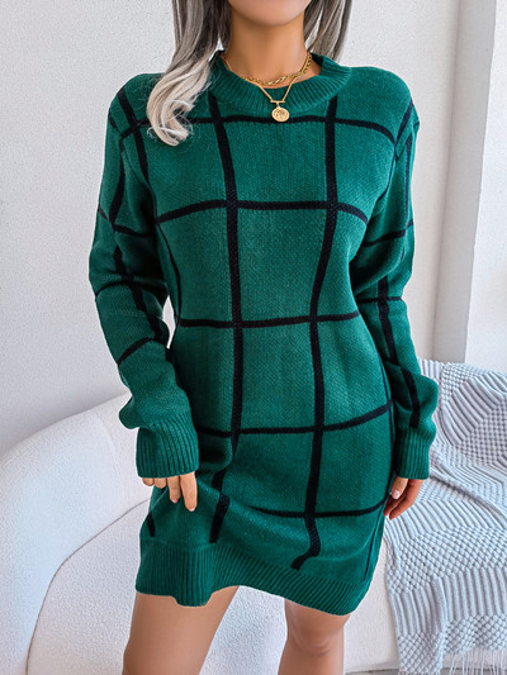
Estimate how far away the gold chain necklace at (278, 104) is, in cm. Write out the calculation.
Endpoints: (223, 61), (312, 61)
Actual span ≈ 12.9 cm
Span in the image = 312 − 223 = 89 px
Focal length ≈ 530 px
Distance from the camera = focal length × actual span ÷ span in the image = 530 × 12.9 ÷ 89 = 76.8 cm
